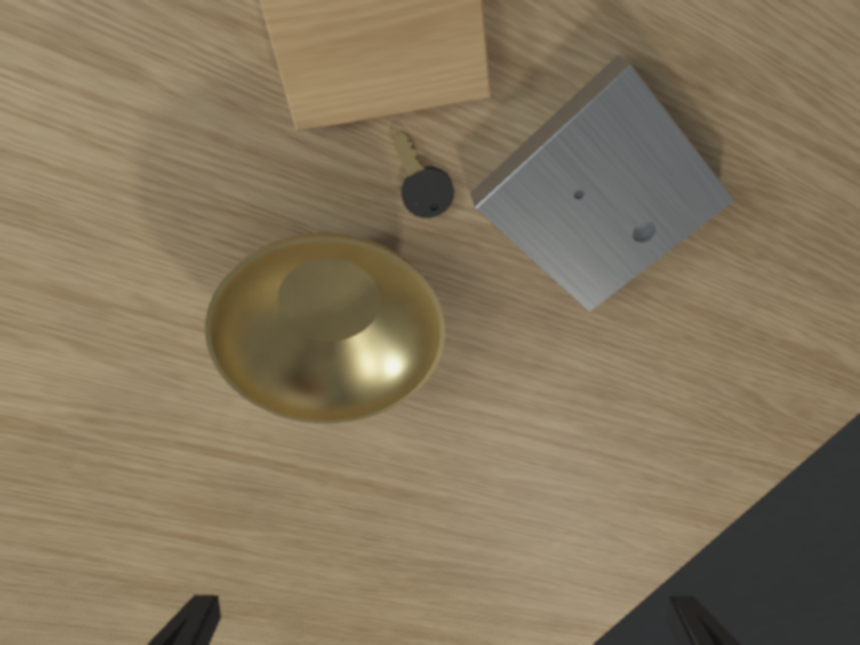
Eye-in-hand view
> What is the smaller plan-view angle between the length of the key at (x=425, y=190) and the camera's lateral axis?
roughly 47 deg
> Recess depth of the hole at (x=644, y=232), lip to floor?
roughly 0.004 m
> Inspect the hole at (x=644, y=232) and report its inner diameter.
roughly 0.012 m
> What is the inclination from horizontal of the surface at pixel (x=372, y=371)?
roughly 45 deg
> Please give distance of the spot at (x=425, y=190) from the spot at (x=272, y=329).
roughly 0.107 m
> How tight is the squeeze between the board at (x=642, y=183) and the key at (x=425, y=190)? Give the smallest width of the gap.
roughly 0.008 m
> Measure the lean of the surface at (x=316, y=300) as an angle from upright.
roughly 90 deg
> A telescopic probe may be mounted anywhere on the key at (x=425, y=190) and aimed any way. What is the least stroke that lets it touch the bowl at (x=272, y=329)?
roughly 0.024 m
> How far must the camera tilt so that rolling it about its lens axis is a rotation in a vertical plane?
roughly 52 deg
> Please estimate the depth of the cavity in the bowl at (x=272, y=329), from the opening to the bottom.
roughly 0.032 m
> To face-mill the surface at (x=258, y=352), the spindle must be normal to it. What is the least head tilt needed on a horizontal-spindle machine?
roughly 45 deg
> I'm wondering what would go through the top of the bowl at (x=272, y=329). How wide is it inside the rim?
roughly 0.107 m
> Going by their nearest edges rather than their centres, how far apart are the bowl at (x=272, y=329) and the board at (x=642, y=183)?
roughly 0.039 m
